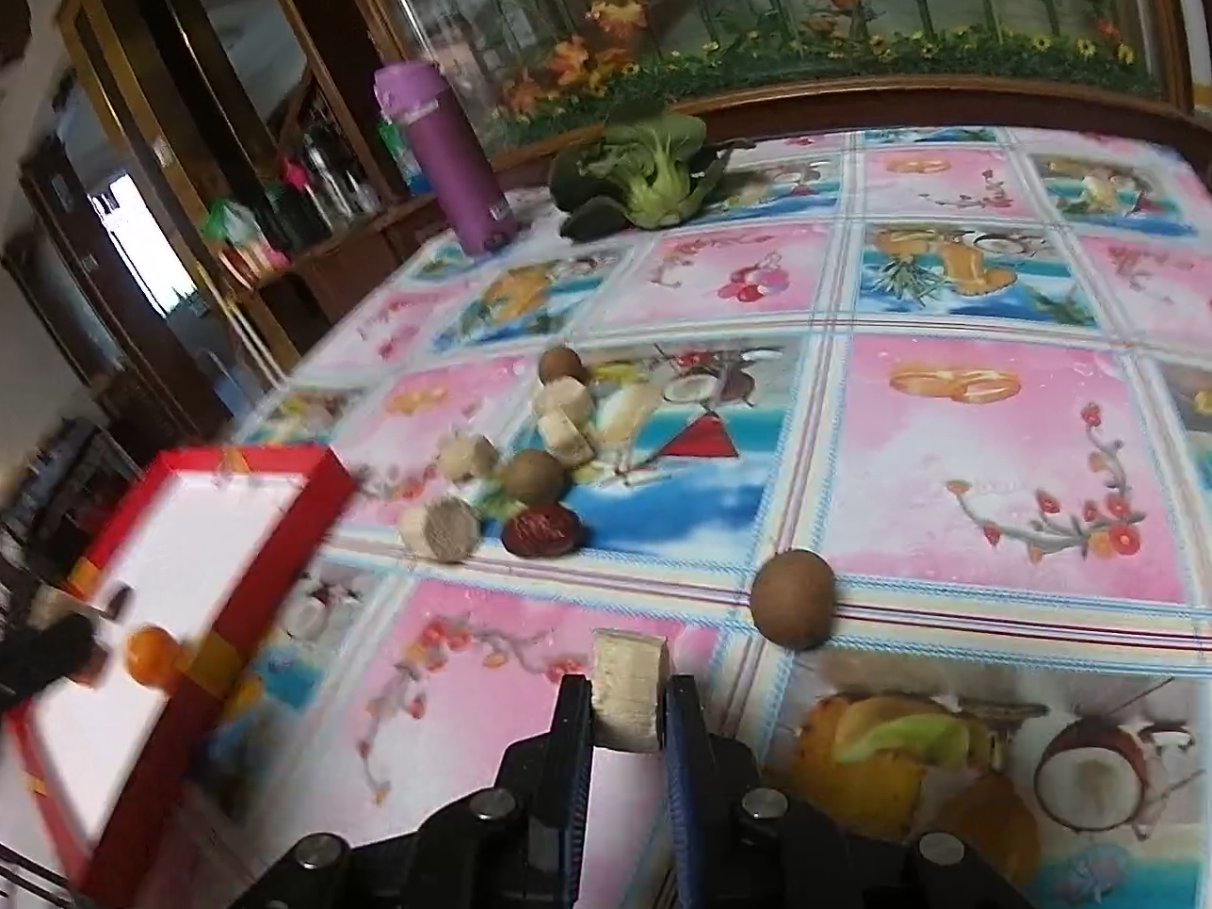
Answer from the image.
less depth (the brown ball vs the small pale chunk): the small pale chunk
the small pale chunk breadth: 1.4 cm
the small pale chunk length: 2.5 cm
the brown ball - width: 2.3 cm
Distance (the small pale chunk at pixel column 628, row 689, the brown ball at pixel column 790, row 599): 4.9 cm
